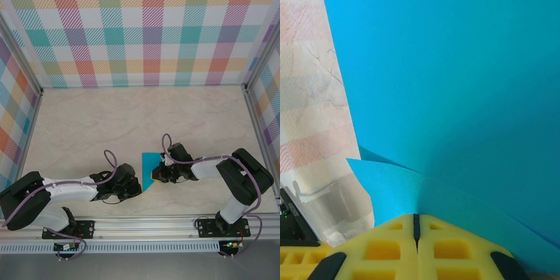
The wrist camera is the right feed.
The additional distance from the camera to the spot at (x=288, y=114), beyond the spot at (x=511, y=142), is 0.157 meters.
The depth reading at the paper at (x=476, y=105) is 0.057 meters.
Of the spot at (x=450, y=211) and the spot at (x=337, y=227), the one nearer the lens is the spot at (x=450, y=211).
